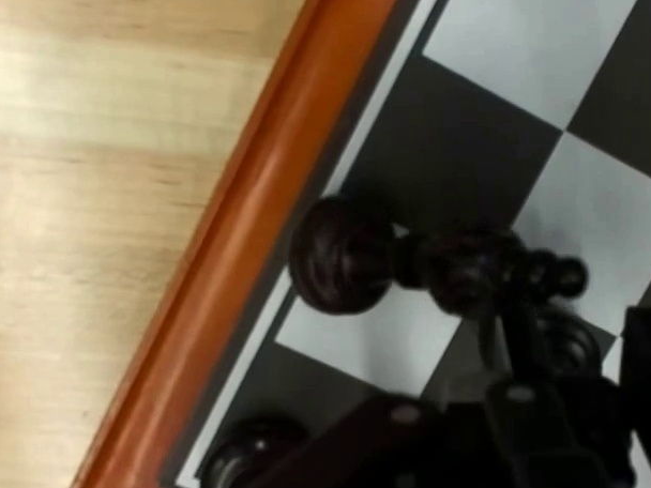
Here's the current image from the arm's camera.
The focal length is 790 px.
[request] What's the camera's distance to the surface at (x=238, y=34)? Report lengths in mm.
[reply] around 205 mm
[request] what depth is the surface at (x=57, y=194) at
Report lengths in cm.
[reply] around 21.5 cm
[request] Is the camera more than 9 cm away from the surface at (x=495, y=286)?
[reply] yes
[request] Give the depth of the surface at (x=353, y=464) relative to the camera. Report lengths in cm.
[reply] around 10.5 cm
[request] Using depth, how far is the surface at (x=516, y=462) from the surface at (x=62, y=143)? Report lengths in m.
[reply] around 0.156 m
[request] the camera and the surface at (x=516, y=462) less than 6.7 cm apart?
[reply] no
